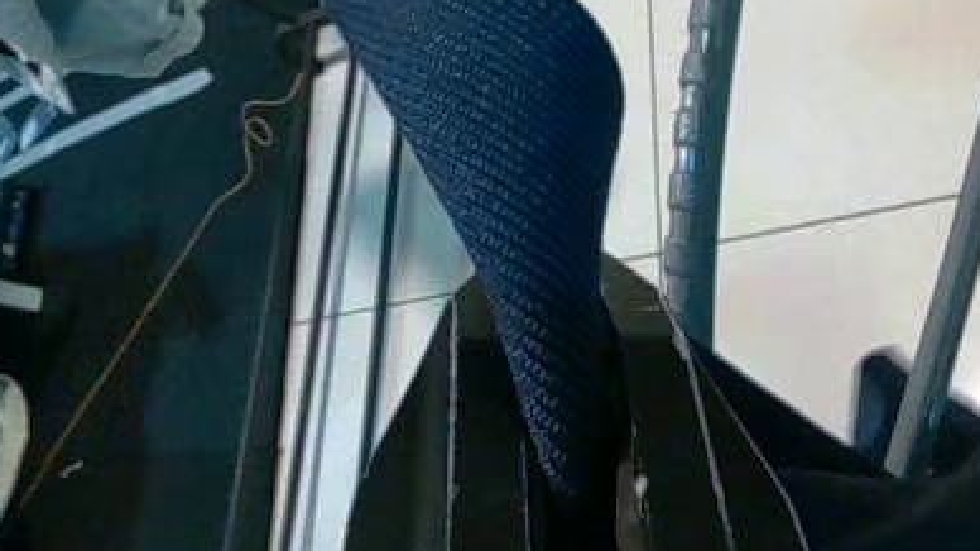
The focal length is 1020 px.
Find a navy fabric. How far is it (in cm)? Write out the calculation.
Pixel: (493, 66)
Endpoints: (445, 207), (621, 124)
Span in pixels = √((621 − 445)² + (207 − 124)²) = 195 px
True span ≈ 1.4 cm
Distance from the camera = focal length × true span / span in pixels = 1020 × 1.4 / 195 = 7.3 cm
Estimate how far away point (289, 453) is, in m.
1.293
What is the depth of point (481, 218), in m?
0.072
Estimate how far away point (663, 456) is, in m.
0.067
